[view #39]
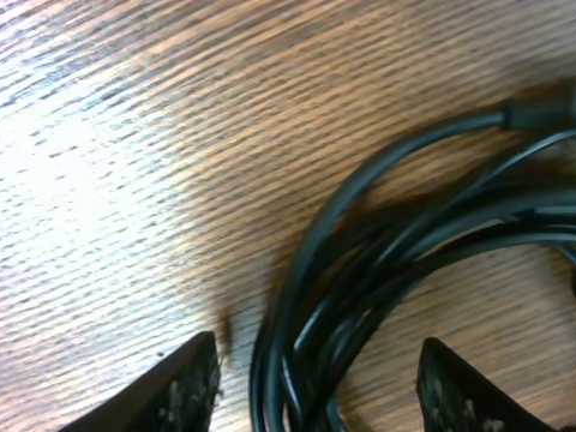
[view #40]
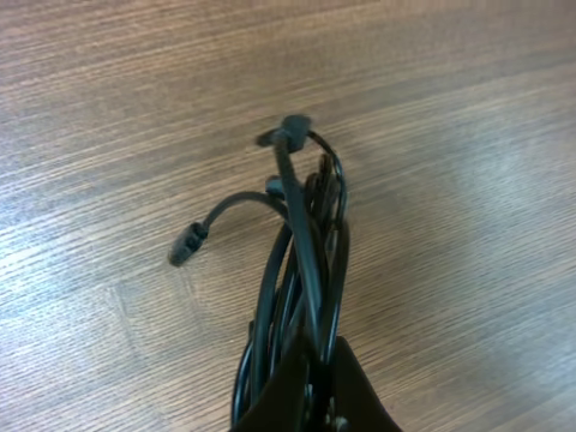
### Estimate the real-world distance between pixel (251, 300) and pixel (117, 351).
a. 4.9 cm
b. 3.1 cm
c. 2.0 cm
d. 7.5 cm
d. 7.5 cm

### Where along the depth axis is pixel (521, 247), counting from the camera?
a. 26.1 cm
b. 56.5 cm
a. 26.1 cm

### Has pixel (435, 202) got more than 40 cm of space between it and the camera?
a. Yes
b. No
b. No

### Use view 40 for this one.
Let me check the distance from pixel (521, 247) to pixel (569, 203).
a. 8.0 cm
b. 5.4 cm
b. 5.4 cm

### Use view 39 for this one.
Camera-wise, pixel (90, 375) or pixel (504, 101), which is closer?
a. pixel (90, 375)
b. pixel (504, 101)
b. pixel (504, 101)

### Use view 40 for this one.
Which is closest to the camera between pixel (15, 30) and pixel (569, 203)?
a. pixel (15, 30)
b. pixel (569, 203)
a. pixel (15, 30)

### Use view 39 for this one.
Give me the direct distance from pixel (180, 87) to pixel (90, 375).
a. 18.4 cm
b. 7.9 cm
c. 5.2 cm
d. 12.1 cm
b. 7.9 cm

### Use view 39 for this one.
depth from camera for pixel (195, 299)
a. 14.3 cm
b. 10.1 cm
b. 10.1 cm

